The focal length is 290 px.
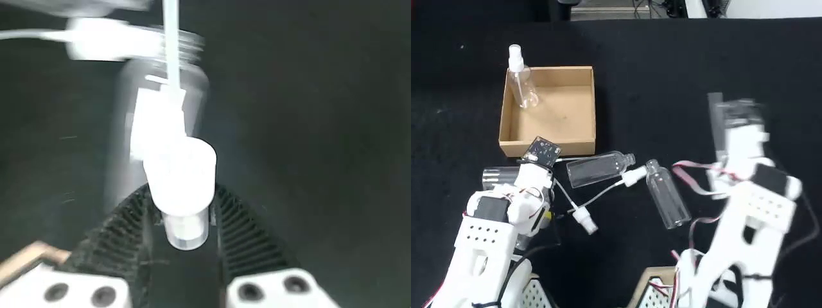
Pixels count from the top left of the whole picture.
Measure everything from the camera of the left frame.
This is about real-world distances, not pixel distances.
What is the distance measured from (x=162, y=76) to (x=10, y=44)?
9.1 centimetres

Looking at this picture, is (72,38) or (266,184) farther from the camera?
(266,184)

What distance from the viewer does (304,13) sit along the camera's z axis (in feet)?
0.64

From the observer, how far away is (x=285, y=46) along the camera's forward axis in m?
0.20

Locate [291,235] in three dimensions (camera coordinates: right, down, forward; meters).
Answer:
(0.071, 0.067, 0.231)

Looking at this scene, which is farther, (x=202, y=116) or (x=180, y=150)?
(x=202, y=116)

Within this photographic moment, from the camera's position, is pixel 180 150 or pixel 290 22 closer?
pixel 180 150

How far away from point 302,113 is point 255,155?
4.5 centimetres

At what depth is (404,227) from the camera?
24.3 centimetres

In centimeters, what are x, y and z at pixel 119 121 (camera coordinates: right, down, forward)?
(-5.4, -2.0, 19.2)

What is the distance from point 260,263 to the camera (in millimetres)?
88

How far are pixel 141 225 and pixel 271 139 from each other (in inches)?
5.30

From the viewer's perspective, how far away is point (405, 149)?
22.8 centimetres

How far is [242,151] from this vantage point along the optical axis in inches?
8.28

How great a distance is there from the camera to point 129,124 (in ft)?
0.63

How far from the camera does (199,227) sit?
0.12 metres

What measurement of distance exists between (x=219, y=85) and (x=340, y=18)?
9.3cm
